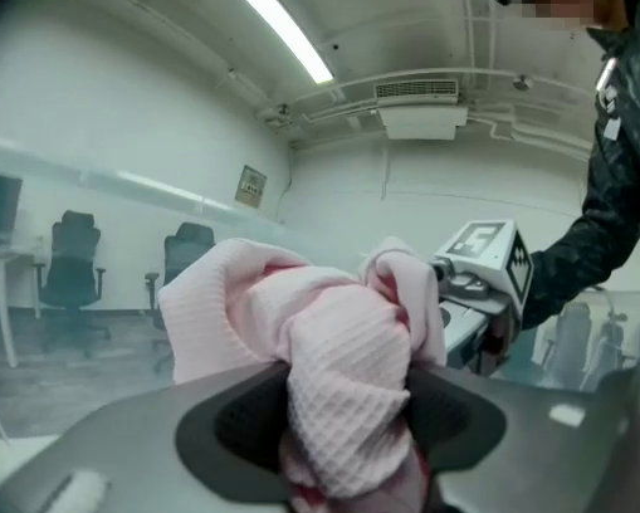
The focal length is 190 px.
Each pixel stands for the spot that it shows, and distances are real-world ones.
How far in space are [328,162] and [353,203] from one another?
90.4 cm

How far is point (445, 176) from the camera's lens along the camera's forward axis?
1987mm

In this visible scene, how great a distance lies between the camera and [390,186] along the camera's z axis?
92.60 inches

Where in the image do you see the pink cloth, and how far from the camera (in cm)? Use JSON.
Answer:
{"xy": [345, 361], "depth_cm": 7.9}

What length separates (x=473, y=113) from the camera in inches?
53.44

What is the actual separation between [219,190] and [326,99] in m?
1.891

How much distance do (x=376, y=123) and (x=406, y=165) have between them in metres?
0.870

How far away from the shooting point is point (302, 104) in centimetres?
239.7

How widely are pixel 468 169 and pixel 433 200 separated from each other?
0.641 meters

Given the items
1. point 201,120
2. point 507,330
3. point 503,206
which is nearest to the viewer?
point 507,330

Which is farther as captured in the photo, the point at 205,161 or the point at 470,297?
the point at 205,161

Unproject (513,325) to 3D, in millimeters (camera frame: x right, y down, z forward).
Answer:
(169, 59, 111)

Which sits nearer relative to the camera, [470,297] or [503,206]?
[470,297]

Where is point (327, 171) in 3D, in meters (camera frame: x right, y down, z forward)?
(0.102, -1.358, 2.909)

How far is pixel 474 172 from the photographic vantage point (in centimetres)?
179.7

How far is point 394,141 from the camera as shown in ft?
7.883

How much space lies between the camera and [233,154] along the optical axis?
95.21 inches

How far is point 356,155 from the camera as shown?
2.683m
